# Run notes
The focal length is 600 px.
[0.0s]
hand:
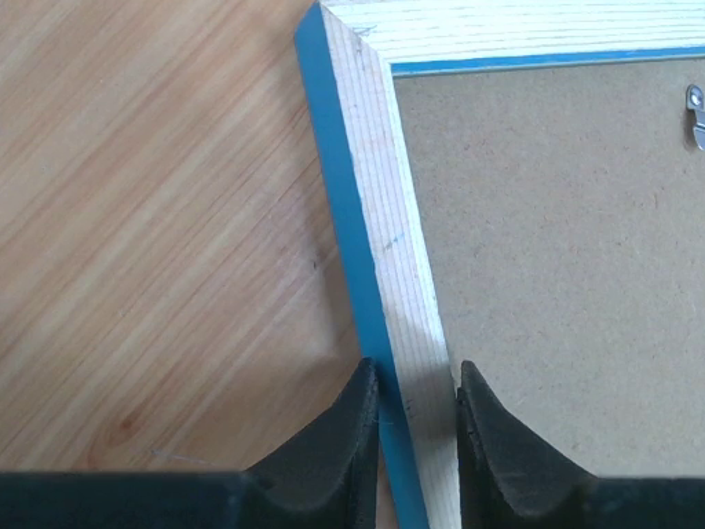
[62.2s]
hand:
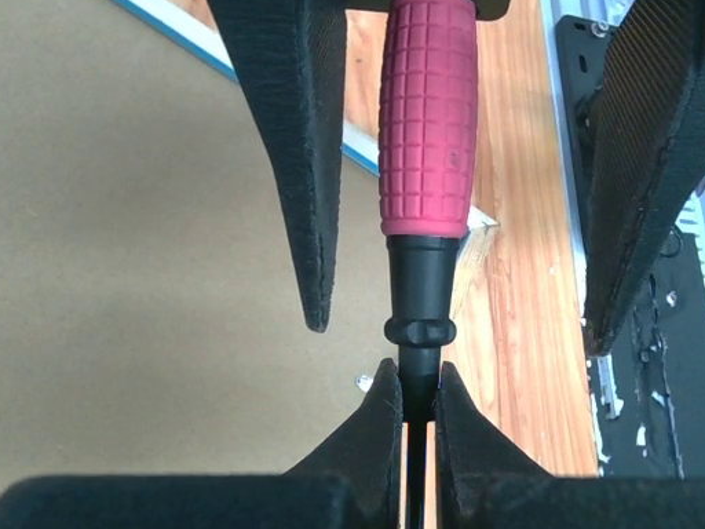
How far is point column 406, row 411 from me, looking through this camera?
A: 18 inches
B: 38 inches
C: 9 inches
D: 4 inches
D
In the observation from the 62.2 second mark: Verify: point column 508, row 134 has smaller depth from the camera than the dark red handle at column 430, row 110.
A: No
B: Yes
A
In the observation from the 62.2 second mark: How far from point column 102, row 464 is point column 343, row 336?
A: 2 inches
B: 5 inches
B
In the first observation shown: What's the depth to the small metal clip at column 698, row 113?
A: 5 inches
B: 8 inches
B
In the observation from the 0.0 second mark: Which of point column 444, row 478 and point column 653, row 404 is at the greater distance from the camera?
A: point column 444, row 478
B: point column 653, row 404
B
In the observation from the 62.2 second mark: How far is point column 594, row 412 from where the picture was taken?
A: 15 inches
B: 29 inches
A
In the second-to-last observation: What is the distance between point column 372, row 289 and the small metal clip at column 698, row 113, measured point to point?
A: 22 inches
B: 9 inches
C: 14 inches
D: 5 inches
D
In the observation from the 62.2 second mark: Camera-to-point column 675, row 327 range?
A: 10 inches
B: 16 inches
B
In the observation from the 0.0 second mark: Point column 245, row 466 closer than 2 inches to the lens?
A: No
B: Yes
A
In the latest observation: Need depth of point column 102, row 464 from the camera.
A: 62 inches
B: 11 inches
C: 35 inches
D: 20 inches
B
